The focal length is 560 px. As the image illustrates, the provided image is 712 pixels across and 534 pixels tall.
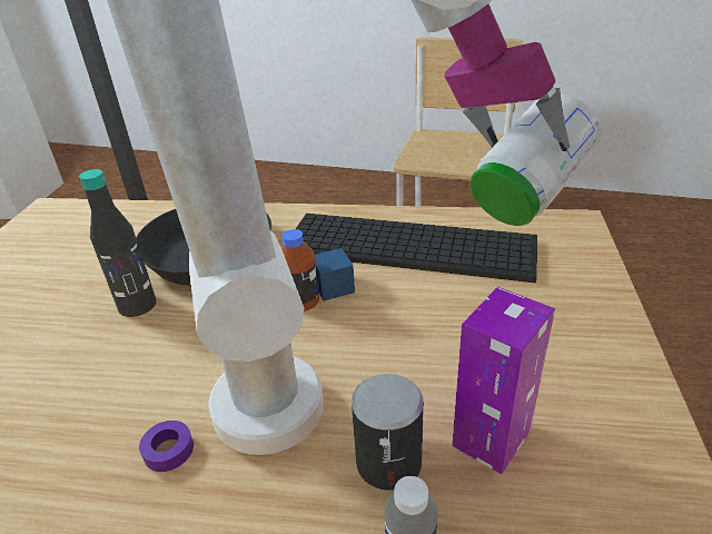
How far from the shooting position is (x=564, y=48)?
2.575 m

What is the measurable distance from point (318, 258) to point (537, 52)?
0.472 meters

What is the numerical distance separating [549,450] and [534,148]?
13.38 inches

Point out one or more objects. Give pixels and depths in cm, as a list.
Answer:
- block [334, 274]: 85.8 cm
- jar [533, 162]: 56.2 cm
- bottle [411, 508]: 48.3 cm
- keyboard [425, 246]: 96.2 cm

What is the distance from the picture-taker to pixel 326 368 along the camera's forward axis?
2.490ft

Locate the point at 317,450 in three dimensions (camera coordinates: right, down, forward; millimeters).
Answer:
(-45, 215, 652)

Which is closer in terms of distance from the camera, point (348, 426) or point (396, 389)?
point (396, 389)

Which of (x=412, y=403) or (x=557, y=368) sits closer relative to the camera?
(x=412, y=403)

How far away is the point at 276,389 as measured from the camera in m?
0.635

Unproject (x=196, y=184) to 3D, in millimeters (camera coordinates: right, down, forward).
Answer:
(-136, -71, 474)

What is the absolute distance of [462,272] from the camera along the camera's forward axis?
0.913 metres

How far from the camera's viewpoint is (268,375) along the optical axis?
61.8 cm

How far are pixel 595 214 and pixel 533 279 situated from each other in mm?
269

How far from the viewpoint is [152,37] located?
404mm

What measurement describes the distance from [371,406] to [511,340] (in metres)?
0.154

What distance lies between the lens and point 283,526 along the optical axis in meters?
0.577

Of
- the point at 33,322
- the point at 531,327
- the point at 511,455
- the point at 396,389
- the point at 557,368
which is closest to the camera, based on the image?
the point at 531,327

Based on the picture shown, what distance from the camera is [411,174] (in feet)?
7.141
